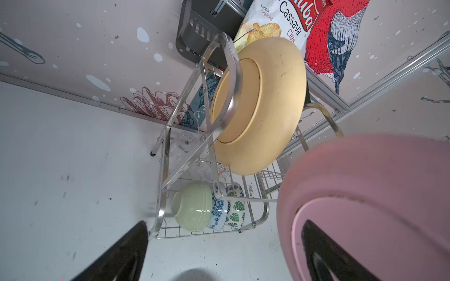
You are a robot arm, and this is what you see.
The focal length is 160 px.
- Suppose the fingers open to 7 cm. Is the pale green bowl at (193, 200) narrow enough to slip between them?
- nope
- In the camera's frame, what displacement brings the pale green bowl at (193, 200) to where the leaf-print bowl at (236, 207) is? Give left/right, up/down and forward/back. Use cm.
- right 10.3 cm, down 3.8 cm, forward 5.8 cm
